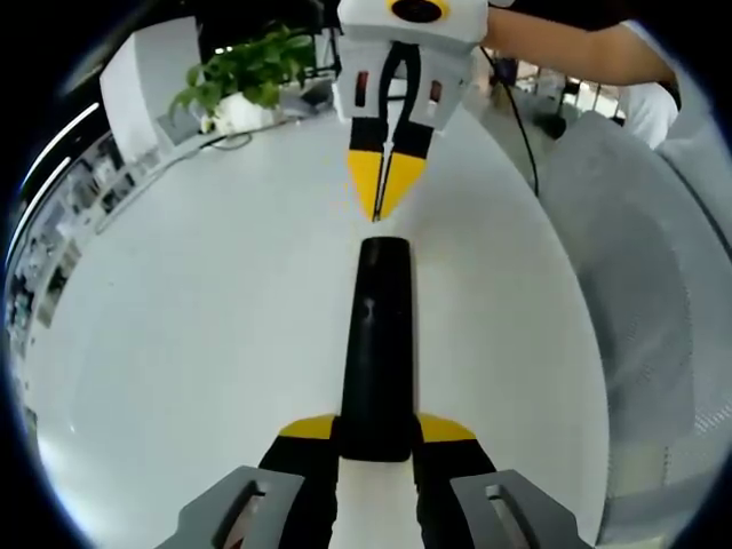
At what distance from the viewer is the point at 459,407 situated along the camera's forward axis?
129 millimetres

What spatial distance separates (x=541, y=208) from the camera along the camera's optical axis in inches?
9.35

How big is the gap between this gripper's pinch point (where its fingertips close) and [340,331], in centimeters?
5.0

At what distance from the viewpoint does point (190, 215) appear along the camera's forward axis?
0.263 m

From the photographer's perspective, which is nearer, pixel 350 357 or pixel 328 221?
pixel 350 357

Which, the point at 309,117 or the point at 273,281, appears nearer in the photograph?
the point at 273,281

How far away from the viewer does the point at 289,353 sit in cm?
15.2

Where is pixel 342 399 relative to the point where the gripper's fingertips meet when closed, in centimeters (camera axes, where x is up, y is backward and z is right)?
(-1.0, -0.5, -1.8)

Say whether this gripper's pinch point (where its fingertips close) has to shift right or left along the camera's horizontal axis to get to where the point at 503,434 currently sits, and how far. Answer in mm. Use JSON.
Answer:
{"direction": "right", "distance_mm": 79}

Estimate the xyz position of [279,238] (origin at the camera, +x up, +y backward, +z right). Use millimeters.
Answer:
(53, -214, -94)

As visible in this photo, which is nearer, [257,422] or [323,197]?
[257,422]

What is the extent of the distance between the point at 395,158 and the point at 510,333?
14.0 centimetres

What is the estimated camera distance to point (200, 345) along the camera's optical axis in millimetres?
154

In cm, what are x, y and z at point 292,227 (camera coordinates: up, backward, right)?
(6.6, -22.3, -8.5)

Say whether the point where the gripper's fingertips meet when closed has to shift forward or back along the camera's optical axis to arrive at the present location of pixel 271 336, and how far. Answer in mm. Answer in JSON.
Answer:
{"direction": "forward", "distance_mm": 35}

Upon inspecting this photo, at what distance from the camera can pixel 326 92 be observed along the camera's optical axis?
1.617 feet

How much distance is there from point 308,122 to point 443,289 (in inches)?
20.54

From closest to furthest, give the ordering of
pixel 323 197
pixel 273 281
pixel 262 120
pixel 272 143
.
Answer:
pixel 273 281, pixel 323 197, pixel 272 143, pixel 262 120

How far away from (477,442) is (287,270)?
0.587 ft

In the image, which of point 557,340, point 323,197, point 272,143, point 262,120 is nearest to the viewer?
point 557,340

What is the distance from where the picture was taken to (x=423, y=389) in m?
0.137

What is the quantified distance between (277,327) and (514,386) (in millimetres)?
167

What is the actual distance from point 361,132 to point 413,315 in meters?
0.124

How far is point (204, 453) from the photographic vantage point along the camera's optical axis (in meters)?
0.108

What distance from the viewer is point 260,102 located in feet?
1.322

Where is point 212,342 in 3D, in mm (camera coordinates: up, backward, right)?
(-38, -156, -130)

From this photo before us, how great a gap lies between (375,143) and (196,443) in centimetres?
23.5
